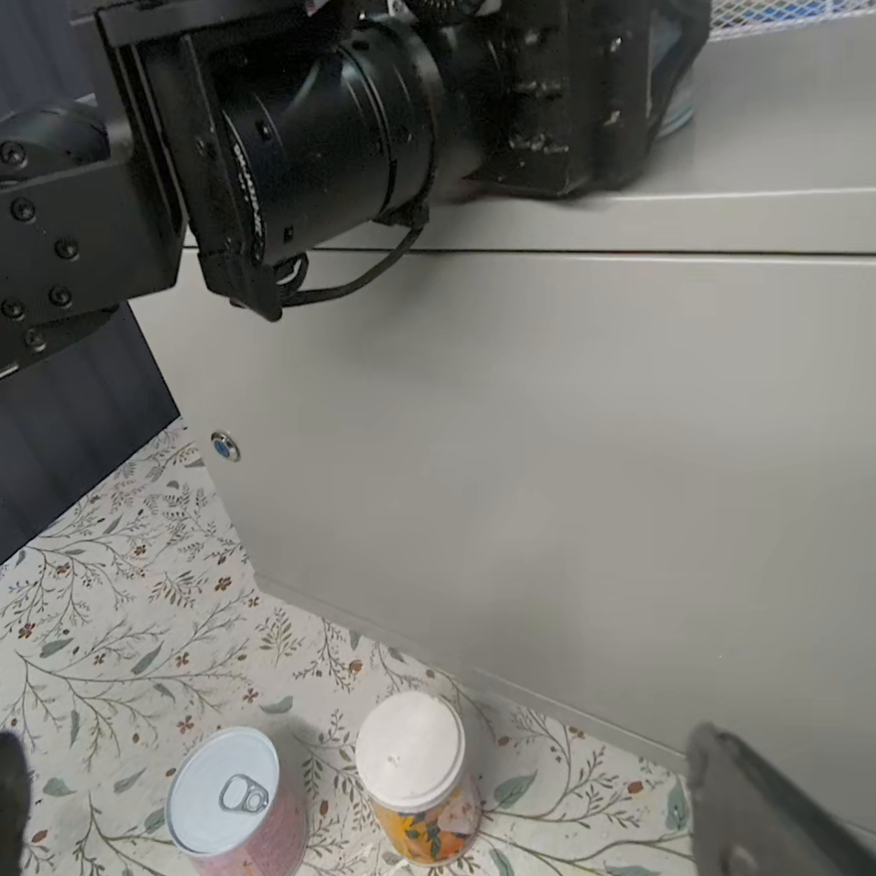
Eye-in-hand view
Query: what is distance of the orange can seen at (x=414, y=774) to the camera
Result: about 382 millimetres
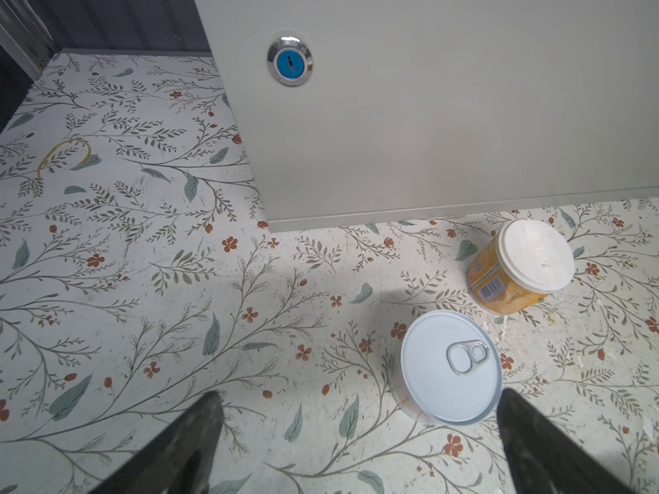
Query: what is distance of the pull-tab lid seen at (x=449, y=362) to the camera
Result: about 204 millimetres
